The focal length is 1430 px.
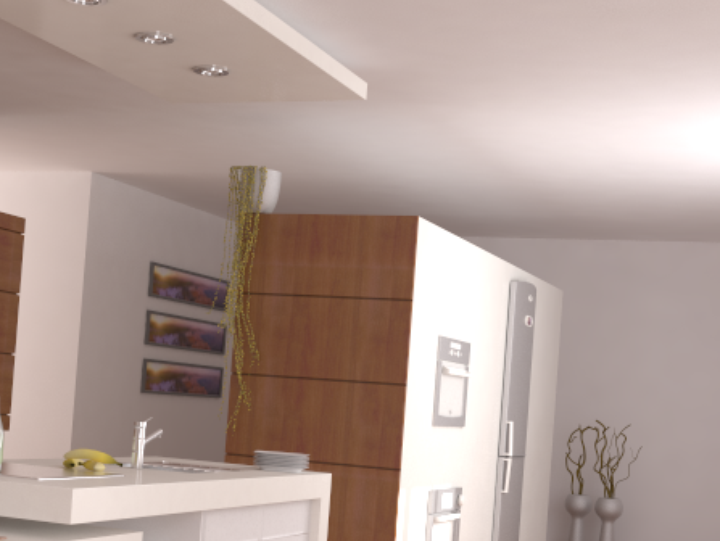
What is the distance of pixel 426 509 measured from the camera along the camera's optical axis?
7.17m

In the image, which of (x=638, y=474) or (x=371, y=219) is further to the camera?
(x=638, y=474)

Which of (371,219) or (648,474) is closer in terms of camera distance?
(371,219)

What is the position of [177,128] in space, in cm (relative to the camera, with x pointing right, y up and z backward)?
(-98, 76, -765)

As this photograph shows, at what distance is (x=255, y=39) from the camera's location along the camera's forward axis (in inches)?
202

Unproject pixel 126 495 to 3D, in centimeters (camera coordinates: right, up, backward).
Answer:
(-69, -67, -418)

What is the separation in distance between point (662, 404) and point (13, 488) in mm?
7794

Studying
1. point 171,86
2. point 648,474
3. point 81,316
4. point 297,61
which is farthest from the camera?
point 648,474

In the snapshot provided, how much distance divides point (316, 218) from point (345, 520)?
1.47 m

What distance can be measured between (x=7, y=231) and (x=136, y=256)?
7.49 feet

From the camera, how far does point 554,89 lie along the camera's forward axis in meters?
6.29

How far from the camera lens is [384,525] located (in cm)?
671

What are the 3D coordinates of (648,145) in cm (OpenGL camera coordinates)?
(144, 62, -743)

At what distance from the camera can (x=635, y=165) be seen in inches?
315

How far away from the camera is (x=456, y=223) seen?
10.8m

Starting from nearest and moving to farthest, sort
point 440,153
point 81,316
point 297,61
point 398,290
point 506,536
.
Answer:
1. point 297,61
2. point 398,290
3. point 440,153
4. point 506,536
5. point 81,316

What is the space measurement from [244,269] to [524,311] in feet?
7.90

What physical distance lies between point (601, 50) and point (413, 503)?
246 cm

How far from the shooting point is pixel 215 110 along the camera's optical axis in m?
7.13

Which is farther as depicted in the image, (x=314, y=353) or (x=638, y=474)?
(x=638, y=474)

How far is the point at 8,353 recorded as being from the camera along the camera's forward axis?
25.7 feet

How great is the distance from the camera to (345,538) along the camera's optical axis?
22.2 feet

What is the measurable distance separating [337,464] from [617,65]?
90.4 inches
